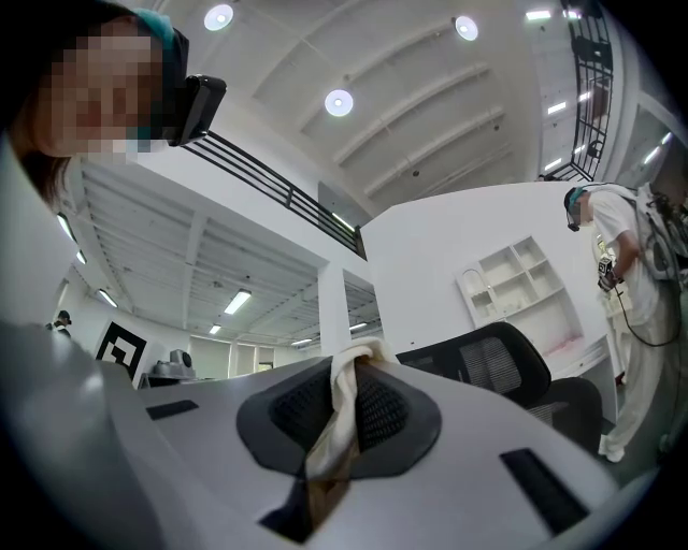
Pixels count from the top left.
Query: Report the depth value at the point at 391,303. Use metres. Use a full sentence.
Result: In this image, the depth of the point at 391,303 is roughly 2.19 meters.
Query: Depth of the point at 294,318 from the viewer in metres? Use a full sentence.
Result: Along the camera's viewing axis, the point at 294,318 is 4.08 meters out.
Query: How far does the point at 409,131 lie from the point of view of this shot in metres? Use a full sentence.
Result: The depth of the point at 409,131 is 3.42 meters.
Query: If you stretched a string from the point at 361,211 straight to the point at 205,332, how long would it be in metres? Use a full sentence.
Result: The real-world distance between the point at 361,211 and the point at 205,332 is approximately 6.33 meters.
